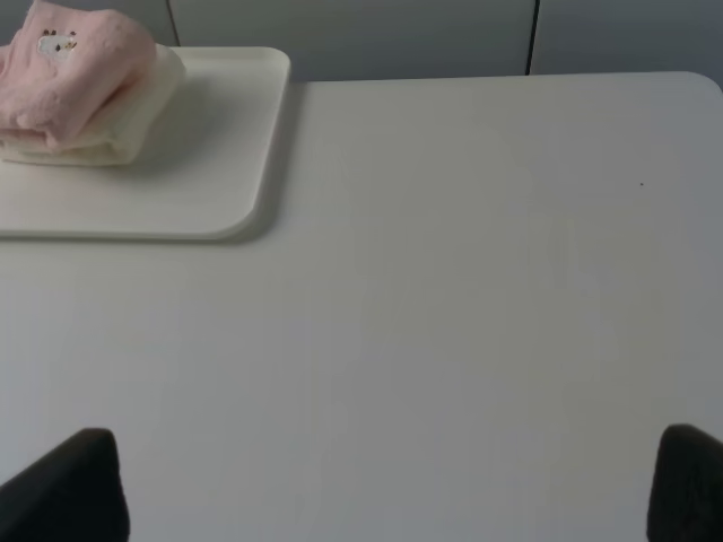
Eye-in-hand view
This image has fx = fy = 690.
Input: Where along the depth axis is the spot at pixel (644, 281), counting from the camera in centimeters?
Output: about 47.9 cm
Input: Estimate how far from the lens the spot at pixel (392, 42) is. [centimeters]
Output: about 70.5 cm
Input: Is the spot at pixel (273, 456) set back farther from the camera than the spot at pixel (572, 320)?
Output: no
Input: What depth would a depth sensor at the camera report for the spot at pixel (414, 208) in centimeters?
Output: about 53.1 cm
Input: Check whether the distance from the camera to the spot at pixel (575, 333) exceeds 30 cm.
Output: yes
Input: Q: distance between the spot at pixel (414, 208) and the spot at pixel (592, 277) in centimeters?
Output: about 14.1 cm
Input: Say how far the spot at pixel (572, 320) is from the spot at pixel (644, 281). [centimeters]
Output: about 6.5 cm
